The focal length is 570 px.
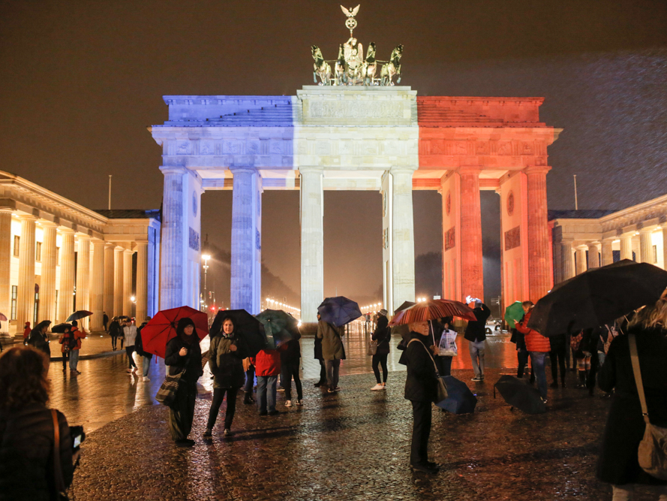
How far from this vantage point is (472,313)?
998 centimetres

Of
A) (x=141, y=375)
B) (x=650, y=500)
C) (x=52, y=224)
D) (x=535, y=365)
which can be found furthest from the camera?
(x=52, y=224)

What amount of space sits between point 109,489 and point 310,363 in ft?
43.1

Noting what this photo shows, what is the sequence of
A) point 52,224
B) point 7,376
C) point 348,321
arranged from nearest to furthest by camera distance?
point 7,376 < point 348,321 < point 52,224

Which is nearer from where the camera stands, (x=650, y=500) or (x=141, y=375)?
(x=650, y=500)

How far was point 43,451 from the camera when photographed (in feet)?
9.66

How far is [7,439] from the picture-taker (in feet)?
9.53

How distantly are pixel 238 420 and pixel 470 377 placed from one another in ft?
21.4

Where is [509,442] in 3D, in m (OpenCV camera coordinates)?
(2.26, 2.46, 7.24)

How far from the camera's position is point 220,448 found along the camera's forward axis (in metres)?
7.30

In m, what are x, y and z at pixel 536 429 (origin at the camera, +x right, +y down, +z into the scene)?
(2.87, 2.52, 7.95)

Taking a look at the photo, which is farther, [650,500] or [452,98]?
[452,98]

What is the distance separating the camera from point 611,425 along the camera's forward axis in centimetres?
382

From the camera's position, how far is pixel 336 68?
3913cm

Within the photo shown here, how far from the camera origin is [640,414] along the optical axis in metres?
3.74

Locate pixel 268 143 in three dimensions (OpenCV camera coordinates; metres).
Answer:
(-4.43, -7.33, 39.05)

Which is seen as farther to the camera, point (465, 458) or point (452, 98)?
point (452, 98)

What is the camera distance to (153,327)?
839 cm

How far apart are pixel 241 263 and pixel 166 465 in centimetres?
3179

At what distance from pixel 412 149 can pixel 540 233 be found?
1051cm

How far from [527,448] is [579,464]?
31.7 inches

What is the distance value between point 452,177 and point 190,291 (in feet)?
67.0

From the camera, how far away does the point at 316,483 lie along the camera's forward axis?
18.7 ft
